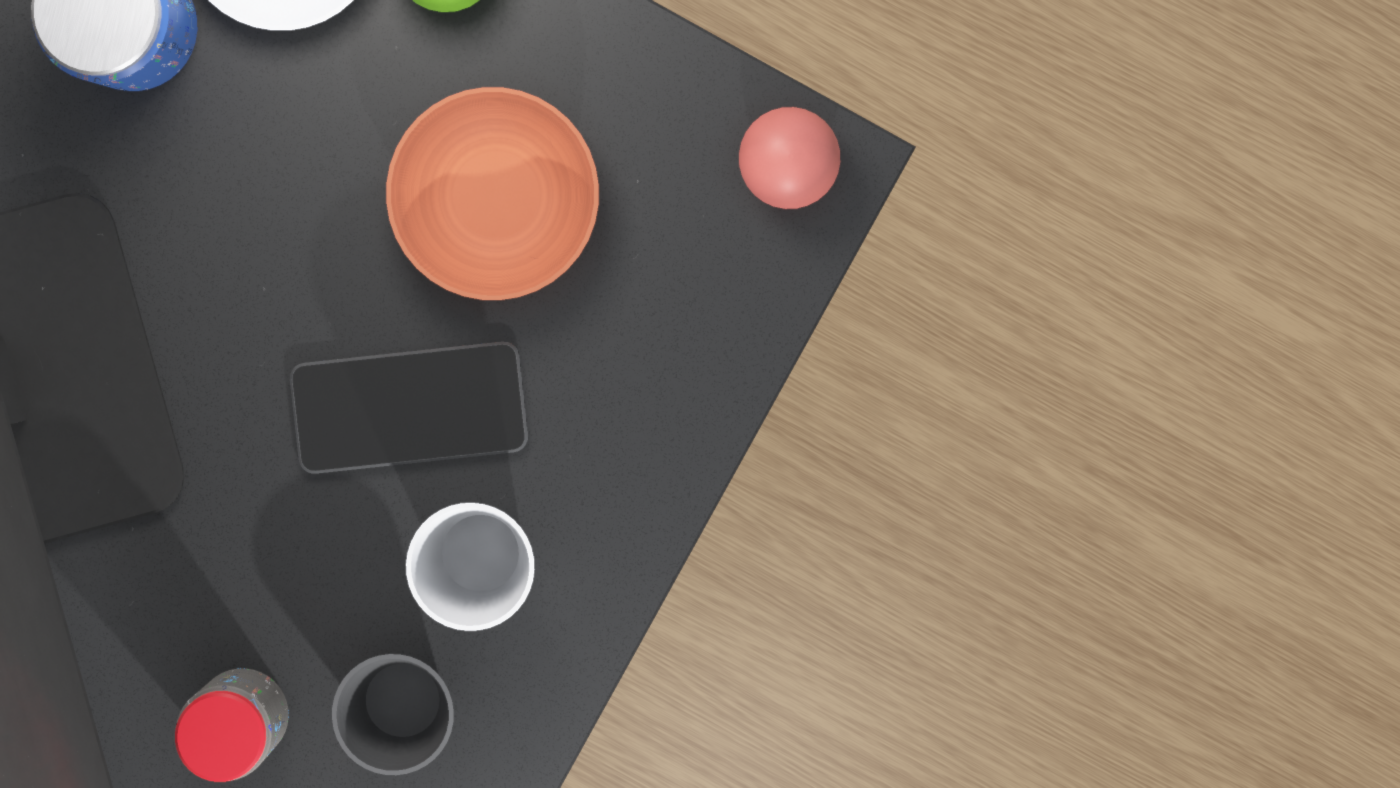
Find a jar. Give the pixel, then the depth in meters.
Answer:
(231,725), 2.162 meters

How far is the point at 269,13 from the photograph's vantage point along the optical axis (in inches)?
88.24

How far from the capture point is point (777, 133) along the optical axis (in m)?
2.200

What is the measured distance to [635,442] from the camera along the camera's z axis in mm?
2270

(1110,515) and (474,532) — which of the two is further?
(1110,515)

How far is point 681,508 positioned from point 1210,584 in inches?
42.46

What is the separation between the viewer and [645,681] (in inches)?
127.09

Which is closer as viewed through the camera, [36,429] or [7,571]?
[7,571]

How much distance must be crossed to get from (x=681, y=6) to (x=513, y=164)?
0.973m

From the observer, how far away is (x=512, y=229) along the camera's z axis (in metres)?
2.260

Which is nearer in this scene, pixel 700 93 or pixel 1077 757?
pixel 700 93

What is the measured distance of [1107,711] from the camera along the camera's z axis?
10.593ft

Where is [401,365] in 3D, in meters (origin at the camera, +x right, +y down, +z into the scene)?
(-0.199, -0.019, 2.260)

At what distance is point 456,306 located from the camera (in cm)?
226.7

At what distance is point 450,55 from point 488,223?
11.5cm

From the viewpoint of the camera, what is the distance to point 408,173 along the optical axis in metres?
2.238

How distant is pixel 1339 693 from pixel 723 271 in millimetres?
1188

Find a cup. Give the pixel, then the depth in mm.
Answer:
(392, 714), 2274 mm

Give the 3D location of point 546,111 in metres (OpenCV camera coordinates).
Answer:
(-0.100, -0.185, 2.224)
